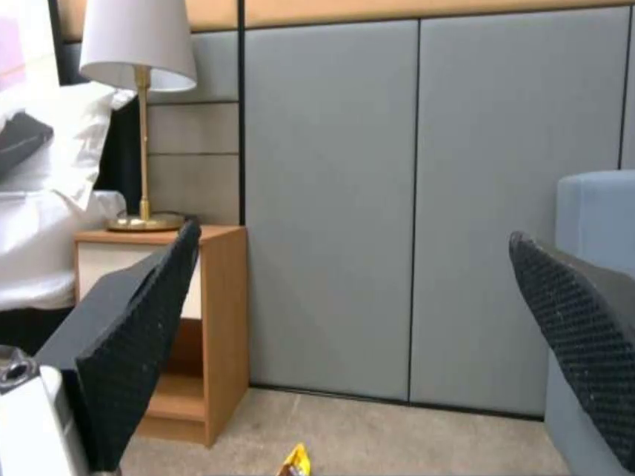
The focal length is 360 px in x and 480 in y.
Question: Depth comparison between the spot at pixel column 178, row 163 and the spot at pixel column 551, row 135: which is farther?
A. the spot at pixel column 551, row 135
B. the spot at pixel column 178, row 163
Answer: B

Question: Camera-to-spot at pixel column 230, row 403 range?
A. 49.0 cm
B. 106.0 cm
C. 10.5 cm
D. 22.7 cm
Answer: B

Question: What is the distance between the camera and the spot at pixel column 405, row 407?
A. 111.8 cm
B. 165.4 cm
C. 75.6 cm
D. 244.5 cm
Answer: A

Question: Roughly how far is the spot at pixel column 551, row 135 from the spot at pixel column 405, row 407 in the actual scene?
A. 73.1 cm
B. 51.8 cm
Answer: A

